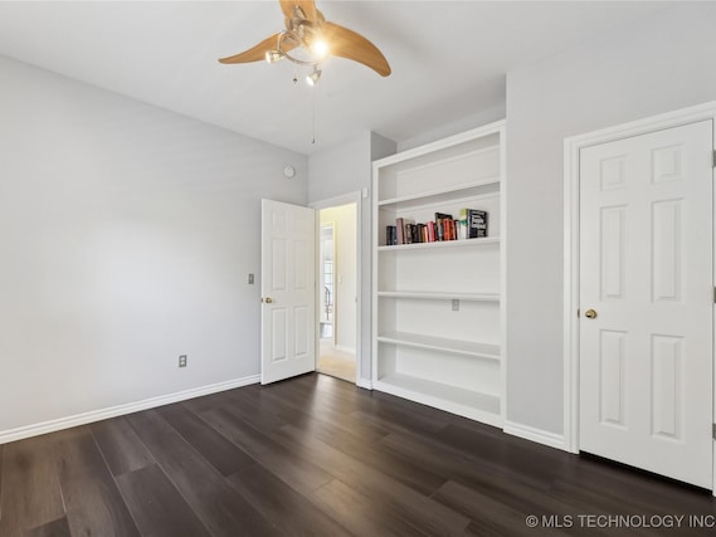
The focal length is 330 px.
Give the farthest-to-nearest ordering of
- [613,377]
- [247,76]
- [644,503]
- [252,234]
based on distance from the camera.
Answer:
[252,234] → [247,76] → [613,377] → [644,503]

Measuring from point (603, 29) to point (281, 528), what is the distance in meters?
3.41

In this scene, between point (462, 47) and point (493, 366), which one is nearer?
point (462, 47)

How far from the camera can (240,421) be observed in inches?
107

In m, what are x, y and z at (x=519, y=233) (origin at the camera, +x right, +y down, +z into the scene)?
(1.22, -0.27, 2.52)

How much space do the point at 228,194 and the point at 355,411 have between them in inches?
101

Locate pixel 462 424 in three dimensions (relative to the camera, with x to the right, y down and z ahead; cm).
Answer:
(86, 128, 272)

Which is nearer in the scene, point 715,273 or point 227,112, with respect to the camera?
point 715,273

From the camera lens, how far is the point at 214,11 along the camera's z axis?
1.94 meters

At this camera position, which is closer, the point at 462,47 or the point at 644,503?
the point at 644,503

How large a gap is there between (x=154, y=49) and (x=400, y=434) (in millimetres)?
3290

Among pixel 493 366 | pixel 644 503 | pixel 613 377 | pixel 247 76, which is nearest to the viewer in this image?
pixel 644 503

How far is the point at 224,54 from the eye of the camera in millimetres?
2338

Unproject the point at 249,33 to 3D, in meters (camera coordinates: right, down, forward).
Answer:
(-0.70, -1.52, 2.12)

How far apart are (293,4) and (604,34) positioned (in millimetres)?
2008

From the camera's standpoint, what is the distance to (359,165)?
12.1 feet

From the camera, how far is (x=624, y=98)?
6.88 ft

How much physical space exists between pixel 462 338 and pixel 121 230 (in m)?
3.27

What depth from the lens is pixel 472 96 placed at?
2.91 metres

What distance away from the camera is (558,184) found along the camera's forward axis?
7.66 ft

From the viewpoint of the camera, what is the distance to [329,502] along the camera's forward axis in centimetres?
175

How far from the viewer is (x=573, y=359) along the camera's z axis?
2253 millimetres

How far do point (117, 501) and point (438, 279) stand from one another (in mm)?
2942
